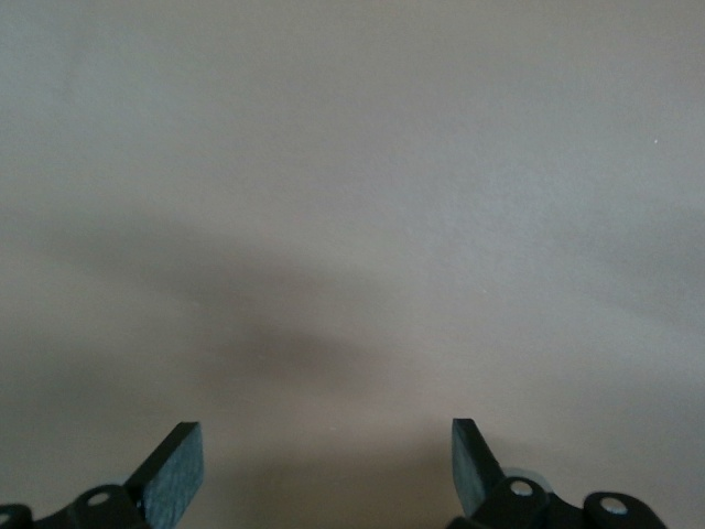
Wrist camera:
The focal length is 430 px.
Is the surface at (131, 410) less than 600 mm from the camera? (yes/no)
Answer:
yes
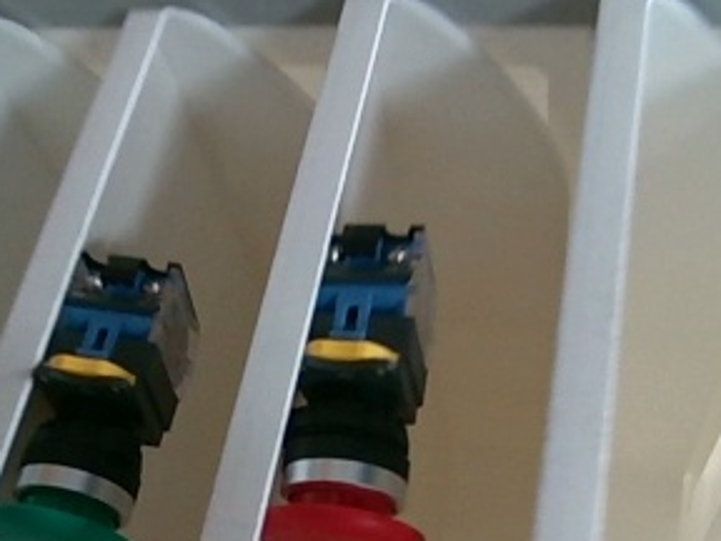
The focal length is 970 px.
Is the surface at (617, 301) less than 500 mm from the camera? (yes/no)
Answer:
yes
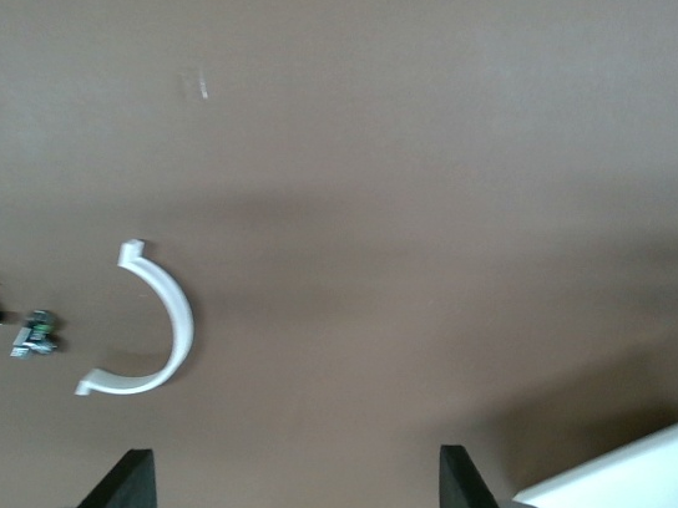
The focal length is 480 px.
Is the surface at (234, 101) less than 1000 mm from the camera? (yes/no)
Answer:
yes
